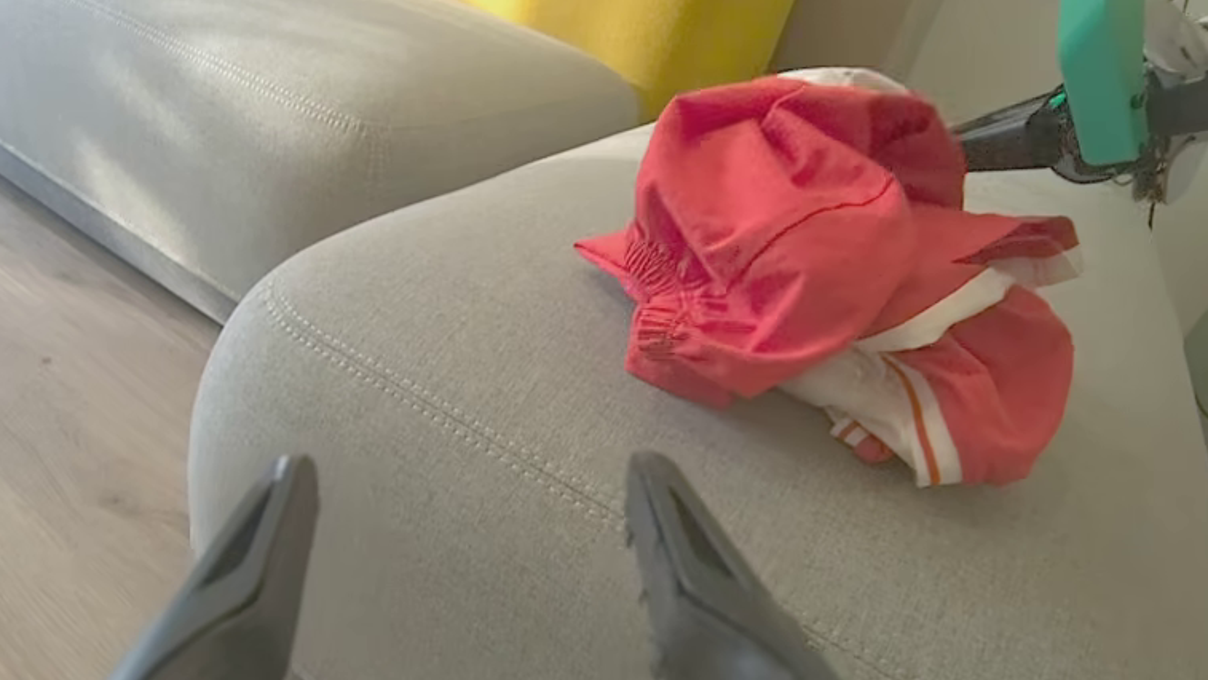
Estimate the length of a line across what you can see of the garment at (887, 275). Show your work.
True span ≈ 20.0 cm
Opposite edges: (638, 184), (1070, 342)
Apparent span = √((1070 - 638)² + (342 - 184)²) = 460 px
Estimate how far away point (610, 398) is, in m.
0.37
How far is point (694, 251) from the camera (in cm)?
33.4
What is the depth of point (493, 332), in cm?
39.9
